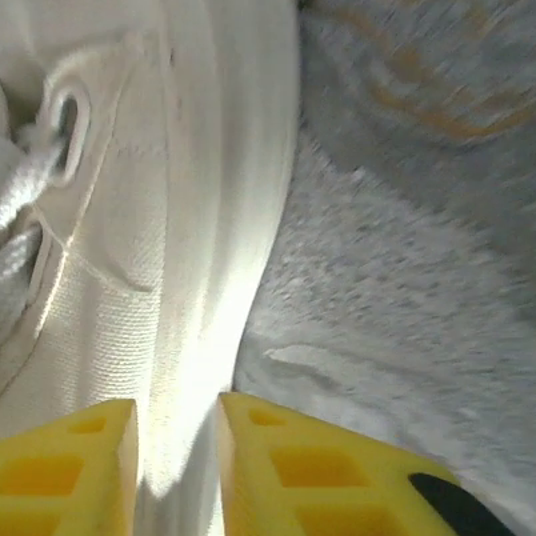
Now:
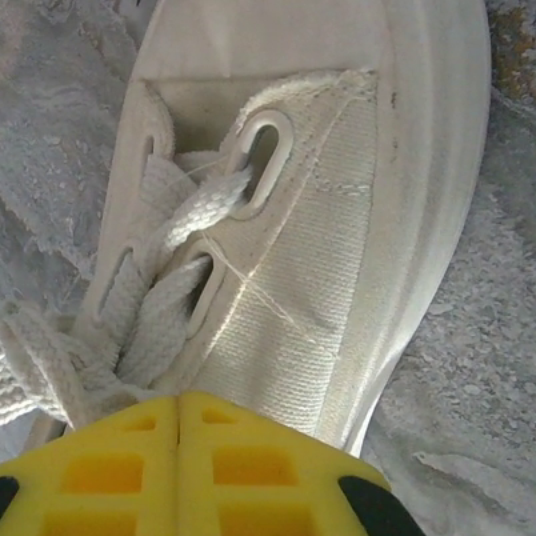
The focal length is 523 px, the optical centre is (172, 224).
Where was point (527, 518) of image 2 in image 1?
[352, 385]
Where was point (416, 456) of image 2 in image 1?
[267, 354]
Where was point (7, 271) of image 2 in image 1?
out of view
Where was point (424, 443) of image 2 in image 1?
[271, 341]
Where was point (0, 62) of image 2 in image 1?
out of view
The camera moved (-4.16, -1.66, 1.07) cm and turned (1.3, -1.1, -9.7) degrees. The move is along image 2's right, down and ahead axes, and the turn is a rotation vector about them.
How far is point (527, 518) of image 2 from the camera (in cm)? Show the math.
In image 1: (352, 385)
Lens distortion: small
With the camera's turn undone = (352, 385) rotated by (-1.3, 1.1, 9.7) degrees = (334, 428)
Shift in x = 334 - 527 = -193 px
Pixels from centre = 334 - 172 = 162 px
Depth = (focal length · move right - pixels from centre · move ahead) / shift = (523 · (-4.16) - 162 · 1.07) / (-193) = (-2175.68 - 173.34) / (-193) = -2349.02 / (-193) = 12.2 cm
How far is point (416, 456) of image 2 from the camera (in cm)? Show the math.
In image 1: (267, 354)
Lens distortion: small
With the camera's turn undone = (267, 354) rotated by (-1.3, 1.1, 9.7) degrees = (253, 382)
Shift in x = 253 - 416 = -163 px
Pixels from centre = 253 - 172 = 81 px
Depth = (focal length · move right - pixels from centre · move ahead) / shift = (523 · (-4.16) - 81 · 1.07) / (-163) = (-2175.68 - 86.67) / (-163) = -2262.35 / (-163) = 13.9 cm
